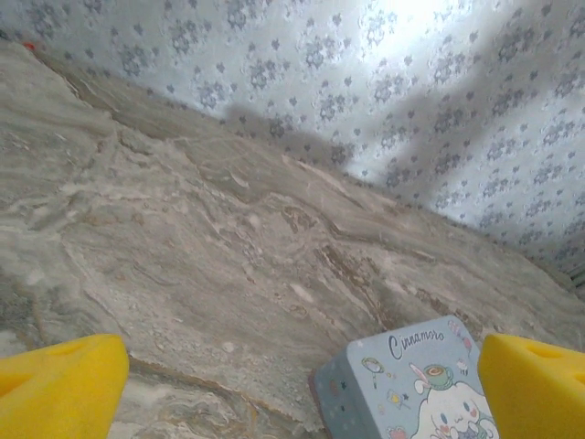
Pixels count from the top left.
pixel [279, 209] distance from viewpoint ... 19.3 inches
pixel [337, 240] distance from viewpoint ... 19.9 inches
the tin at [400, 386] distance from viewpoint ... 12.1 inches
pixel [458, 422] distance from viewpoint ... 12.4 inches
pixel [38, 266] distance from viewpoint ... 12.0 inches
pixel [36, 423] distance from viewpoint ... 2.5 inches
